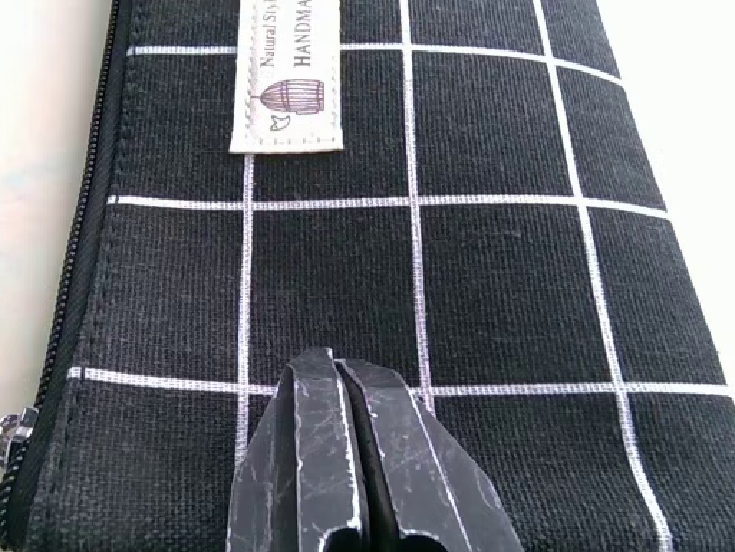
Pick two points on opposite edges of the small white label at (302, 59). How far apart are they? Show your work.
Physical size ≈ 2.5 cm
Endpoints: (237, 59), (340, 59)
Size in the image = 340 − 237 = 103 px
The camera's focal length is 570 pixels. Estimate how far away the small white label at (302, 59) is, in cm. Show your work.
Depth = focal length × physical size ÷ size in the image = 570 × 2.5 ÷ 103 = 13.8 cm
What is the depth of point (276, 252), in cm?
12.0
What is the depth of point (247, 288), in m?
0.12
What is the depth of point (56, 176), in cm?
14.5
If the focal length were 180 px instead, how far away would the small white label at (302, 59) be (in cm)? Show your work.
Depth = focal length × physical size ÷ size in the image = 180 × 2.5 ÷ 103 = 4.4 cm
